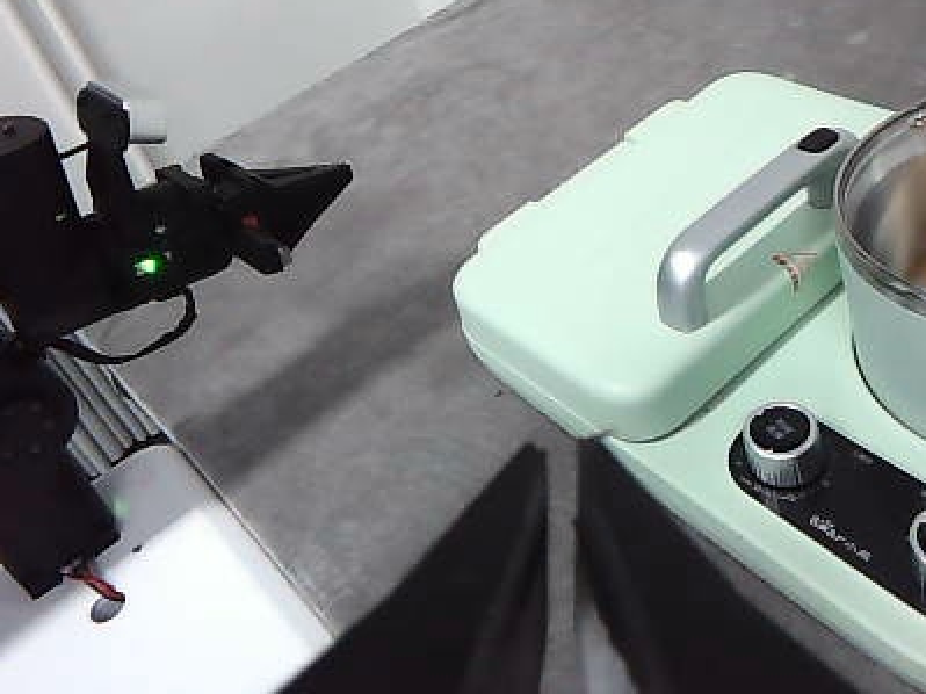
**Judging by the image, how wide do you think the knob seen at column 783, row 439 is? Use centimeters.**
Roughly 3.2 cm.

